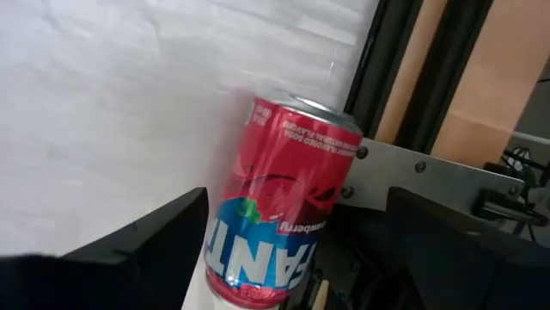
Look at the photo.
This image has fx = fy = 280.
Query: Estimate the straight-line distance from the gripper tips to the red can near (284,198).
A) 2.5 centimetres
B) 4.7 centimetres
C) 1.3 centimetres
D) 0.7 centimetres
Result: A
